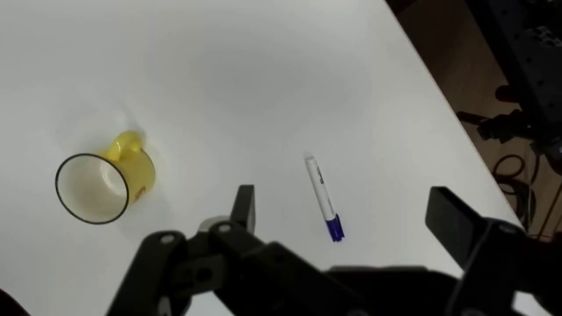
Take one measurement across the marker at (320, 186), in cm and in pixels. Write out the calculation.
True size ≈ 13.8 cm
Endpoints: (308, 154), (340, 241)
Size in the image = √((340 − 308)² + (241 − 154)²) = 93 px
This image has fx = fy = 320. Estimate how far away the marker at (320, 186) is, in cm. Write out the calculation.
Depth = focal length × true size ÷ size in the image = 320 × 13.8 ÷ 93 = 47.5 cm
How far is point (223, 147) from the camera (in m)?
0.47
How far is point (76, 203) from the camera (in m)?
0.42
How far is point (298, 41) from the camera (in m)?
0.42
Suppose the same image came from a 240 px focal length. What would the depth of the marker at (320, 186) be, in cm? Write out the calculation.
Depth = focal length × true size ÷ size in the image = 240 × 13.8 ÷ 93 = 35.6 cm
